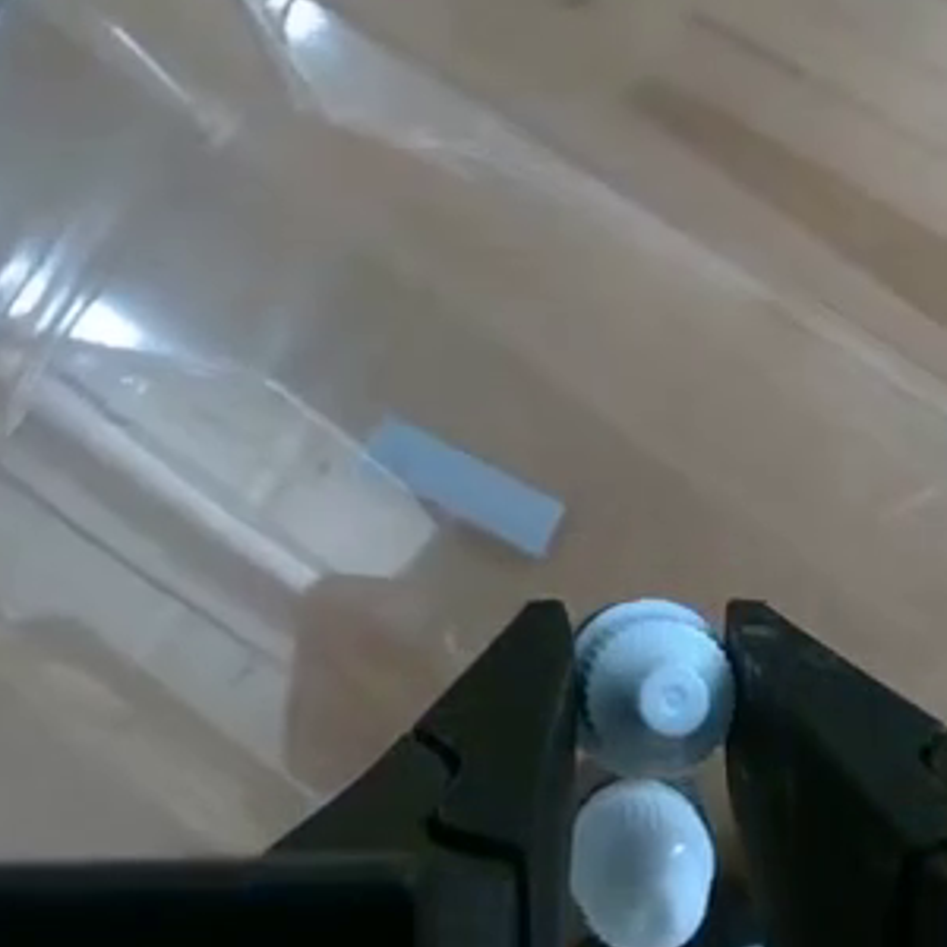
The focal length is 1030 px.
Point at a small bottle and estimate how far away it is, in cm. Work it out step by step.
Position in the image: (655, 683)
Edge pixels: (648, 600), (663, 776)
Apparent size = sqrt((663 - 648)^2 + (776 - 600)^2) = 177 px
True size ≈ 1.7 cm
Depth = focal length * true size / apparent size = 1030 * 1.7 / 177 = 9.9 cm
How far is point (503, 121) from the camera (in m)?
0.166
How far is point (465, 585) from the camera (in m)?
0.162
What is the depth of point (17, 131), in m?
0.171
